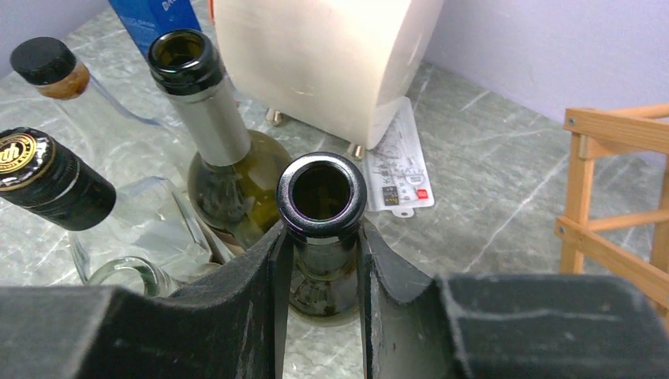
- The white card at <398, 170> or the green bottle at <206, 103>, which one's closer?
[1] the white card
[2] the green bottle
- [2]
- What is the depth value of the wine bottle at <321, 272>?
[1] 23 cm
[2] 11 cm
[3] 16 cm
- [3]
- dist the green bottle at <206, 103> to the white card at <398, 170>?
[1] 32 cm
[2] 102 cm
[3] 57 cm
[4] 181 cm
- [1]
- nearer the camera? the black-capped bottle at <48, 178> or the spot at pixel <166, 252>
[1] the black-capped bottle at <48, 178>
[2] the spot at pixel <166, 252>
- [1]
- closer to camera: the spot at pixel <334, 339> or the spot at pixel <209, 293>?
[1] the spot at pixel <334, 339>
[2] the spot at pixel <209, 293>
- [2]
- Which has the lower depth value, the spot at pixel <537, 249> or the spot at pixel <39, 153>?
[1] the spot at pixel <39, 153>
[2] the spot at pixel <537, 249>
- [1]
